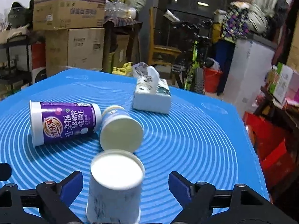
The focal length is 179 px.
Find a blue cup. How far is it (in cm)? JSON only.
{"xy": [120, 129], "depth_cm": 27.3}
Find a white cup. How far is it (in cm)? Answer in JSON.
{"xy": [114, 192], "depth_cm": 15.0}
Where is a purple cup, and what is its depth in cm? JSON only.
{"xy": [64, 122], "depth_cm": 27.6}
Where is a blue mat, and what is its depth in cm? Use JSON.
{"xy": [212, 132], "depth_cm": 39.6}
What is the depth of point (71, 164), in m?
0.269
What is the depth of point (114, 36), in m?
1.428
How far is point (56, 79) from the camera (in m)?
0.592
